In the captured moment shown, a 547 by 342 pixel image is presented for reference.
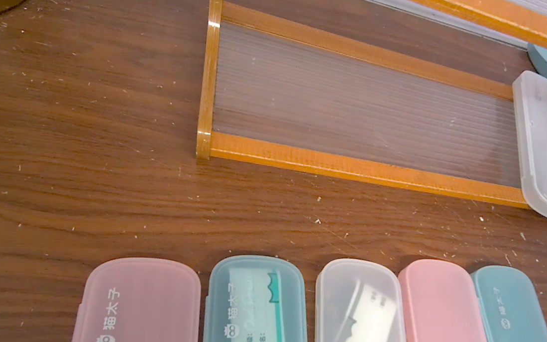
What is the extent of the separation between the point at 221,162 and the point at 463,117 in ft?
1.068

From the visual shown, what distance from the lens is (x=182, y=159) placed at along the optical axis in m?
0.317

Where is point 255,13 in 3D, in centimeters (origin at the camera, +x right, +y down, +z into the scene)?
(-1.7, -16.2, 42.3)

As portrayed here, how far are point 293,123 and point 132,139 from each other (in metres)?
0.151

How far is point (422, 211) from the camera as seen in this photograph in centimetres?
35.1

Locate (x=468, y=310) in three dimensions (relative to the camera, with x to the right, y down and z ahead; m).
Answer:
(0.177, 0.117, 0.275)

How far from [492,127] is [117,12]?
46.5 centimetres

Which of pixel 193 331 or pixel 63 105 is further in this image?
pixel 63 105

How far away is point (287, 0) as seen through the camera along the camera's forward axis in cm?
48.9

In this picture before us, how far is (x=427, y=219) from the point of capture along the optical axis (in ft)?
1.136

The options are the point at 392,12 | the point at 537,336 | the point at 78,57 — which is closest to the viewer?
the point at 537,336

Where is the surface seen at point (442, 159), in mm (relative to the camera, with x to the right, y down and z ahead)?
(201, -11, 387)

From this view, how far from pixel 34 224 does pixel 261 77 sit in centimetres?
23.9

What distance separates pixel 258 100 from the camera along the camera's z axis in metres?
0.358

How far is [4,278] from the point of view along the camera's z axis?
235 mm

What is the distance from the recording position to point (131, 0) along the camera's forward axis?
413mm

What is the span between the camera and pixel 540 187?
35.7cm

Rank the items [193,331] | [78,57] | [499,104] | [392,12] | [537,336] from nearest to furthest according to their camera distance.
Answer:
[193,331], [537,336], [78,57], [499,104], [392,12]

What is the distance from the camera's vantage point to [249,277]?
0.819ft

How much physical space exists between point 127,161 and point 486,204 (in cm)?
38.8

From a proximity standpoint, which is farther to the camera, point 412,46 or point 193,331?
point 412,46

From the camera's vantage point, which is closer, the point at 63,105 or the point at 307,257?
the point at 307,257

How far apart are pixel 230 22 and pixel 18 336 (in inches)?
13.43
